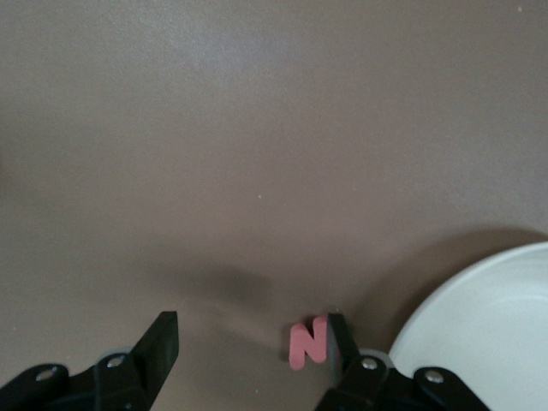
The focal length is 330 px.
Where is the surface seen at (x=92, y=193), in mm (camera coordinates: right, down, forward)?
(-102, -7, 183)

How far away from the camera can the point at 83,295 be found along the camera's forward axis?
0.19 metres

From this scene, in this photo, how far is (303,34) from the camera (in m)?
0.18

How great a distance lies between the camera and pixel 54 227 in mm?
185

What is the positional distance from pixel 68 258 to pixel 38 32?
4.78 inches

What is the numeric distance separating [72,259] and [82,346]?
54 mm

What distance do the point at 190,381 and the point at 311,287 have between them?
0.308 feet

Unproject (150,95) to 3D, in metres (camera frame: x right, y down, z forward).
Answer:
(-0.068, -0.060, 0.177)

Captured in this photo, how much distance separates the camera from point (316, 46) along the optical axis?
0.581ft

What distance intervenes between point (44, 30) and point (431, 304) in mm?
252

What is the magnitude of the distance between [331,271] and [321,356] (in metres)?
0.05

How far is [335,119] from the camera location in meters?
0.18

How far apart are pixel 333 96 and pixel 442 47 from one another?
0.07 m

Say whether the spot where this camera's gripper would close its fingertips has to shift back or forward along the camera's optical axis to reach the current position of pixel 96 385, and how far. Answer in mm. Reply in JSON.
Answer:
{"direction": "back", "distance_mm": 63}

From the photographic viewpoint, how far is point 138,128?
0.588 ft

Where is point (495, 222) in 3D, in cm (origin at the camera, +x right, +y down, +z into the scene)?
(12.9, 0.9, 19.3)

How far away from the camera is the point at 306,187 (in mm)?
187

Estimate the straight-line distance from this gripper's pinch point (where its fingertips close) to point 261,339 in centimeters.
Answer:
4.0

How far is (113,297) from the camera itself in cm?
19.2

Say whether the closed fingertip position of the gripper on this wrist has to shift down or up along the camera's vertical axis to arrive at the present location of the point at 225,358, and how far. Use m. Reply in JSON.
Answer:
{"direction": "down", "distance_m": 0.032}

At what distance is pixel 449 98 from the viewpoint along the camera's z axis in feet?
0.60

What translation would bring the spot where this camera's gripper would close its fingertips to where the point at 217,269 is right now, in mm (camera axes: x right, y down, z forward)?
(-23, -24, 28)
